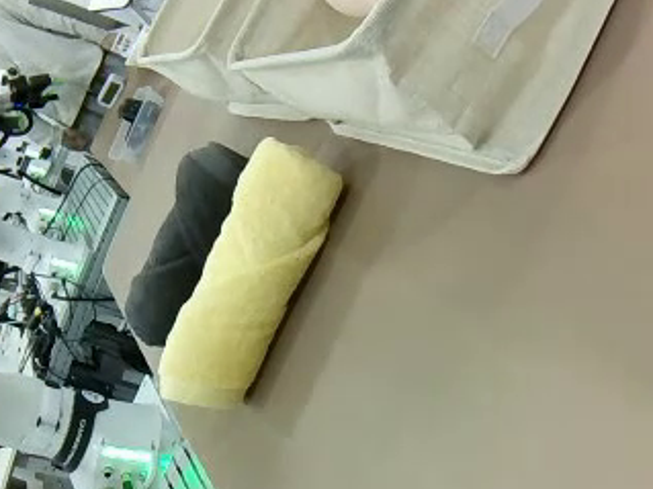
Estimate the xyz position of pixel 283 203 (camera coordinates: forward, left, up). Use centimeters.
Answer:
(56.1, 3.2, 3.1)

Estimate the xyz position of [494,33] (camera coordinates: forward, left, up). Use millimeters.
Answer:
(392, -91, 118)

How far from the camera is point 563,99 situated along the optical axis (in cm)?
41.2

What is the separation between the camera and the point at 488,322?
40.4 centimetres

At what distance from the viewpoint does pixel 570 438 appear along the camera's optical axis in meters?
0.33

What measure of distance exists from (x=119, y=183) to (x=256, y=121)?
150.3cm

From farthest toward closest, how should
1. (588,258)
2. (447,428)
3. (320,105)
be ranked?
1. (320,105)
2. (447,428)
3. (588,258)

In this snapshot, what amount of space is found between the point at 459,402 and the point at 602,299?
10.1 centimetres

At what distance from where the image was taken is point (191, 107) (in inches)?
43.13

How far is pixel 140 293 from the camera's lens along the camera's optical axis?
0.73 m

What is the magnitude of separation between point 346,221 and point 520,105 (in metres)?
0.19

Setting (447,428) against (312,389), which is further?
(312,389)

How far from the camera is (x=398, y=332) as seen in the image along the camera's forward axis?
1.536 ft

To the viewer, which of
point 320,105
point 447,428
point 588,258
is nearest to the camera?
point 588,258

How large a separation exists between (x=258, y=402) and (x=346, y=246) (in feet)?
0.47

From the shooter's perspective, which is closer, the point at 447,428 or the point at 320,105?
the point at 447,428

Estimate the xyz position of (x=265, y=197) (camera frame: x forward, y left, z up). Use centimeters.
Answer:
(56.4, 4.7, 3.6)

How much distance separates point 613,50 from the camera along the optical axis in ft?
1.32

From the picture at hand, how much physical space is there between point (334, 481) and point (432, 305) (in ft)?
0.43

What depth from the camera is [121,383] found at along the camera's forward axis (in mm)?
2367

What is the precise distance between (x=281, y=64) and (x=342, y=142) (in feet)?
0.57

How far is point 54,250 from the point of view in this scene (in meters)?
2.11
